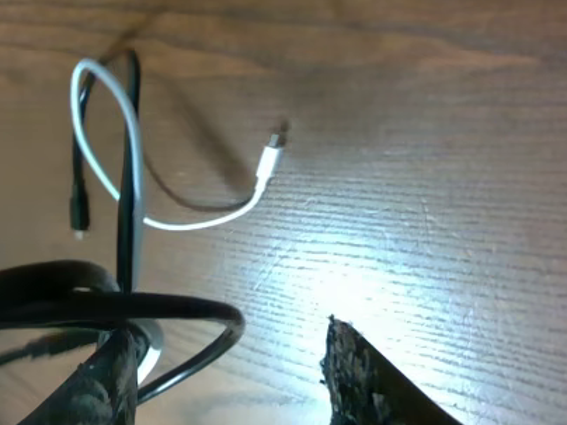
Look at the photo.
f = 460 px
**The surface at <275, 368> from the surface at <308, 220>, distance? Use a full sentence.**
A straight line from the surface at <275, 368> to the surface at <308, 220> would be 3.6 inches long.

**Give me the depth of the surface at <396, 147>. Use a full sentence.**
The estimated depth of the surface at <396, 147> from the camera is 8.2 inches.

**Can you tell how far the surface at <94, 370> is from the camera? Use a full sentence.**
Measured from the camera, the surface at <94, 370> is 2.9 inches away.

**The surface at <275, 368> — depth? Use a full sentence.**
Measured from the camera, the surface at <275, 368> is 10.3 inches away.

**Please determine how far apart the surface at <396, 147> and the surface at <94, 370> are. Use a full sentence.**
Going straight from the surface at <396, 147> to the surface at <94, 370> covers 6.6 inches.

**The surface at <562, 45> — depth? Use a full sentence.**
From where the picture was taken, the surface at <562, 45> is about 7.1 inches away.

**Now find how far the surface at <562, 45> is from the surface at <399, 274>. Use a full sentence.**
Measured in 3D, the distance from the surface at <399, 274> to the surface at <562, 45> is 4.4 inches.

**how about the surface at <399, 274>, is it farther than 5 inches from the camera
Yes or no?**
Yes

